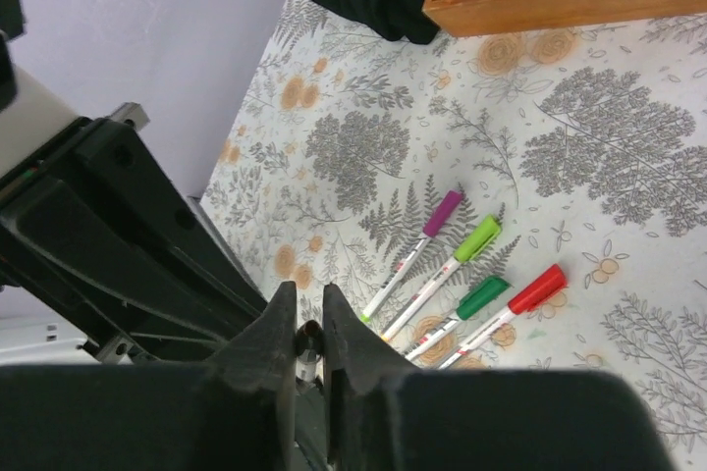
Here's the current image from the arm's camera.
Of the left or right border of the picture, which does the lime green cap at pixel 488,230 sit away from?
left

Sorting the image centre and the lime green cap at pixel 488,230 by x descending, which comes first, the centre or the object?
the object

